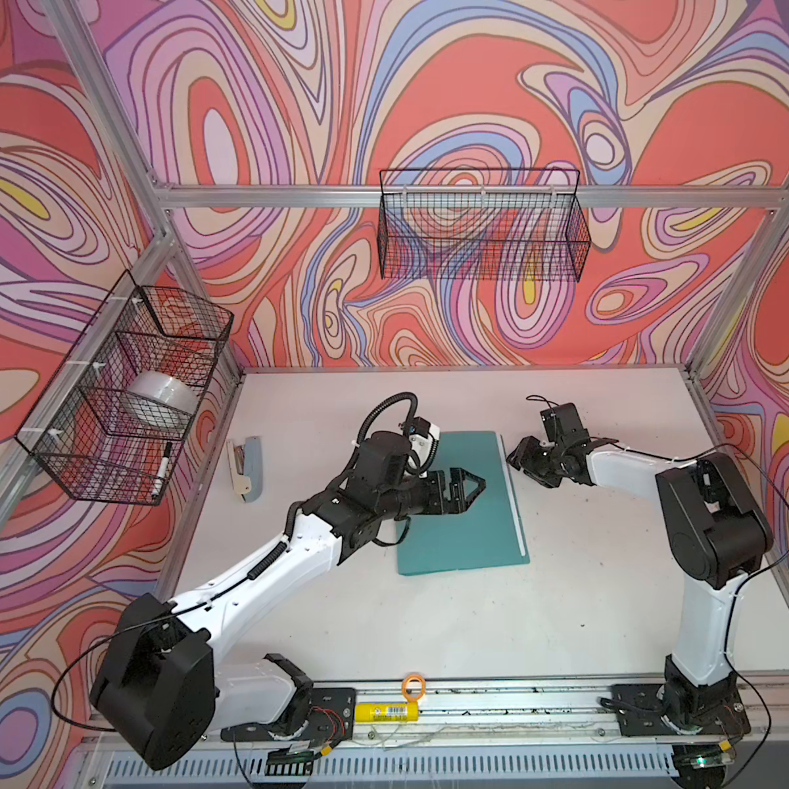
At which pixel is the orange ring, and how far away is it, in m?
(410, 676), 0.773 m
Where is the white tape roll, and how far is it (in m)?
(173, 390), 0.772 m
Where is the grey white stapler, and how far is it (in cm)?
(246, 458), 102.5 cm
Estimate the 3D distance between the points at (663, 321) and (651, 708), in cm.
84.8
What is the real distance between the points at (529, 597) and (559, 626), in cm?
6.8
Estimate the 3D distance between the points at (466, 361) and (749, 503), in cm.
81.7
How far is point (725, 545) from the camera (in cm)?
53.1
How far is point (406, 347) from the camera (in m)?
1.232
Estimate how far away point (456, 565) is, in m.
0.903
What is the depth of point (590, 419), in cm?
114.5
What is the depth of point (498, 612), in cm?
85.6
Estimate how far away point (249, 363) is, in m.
1.257
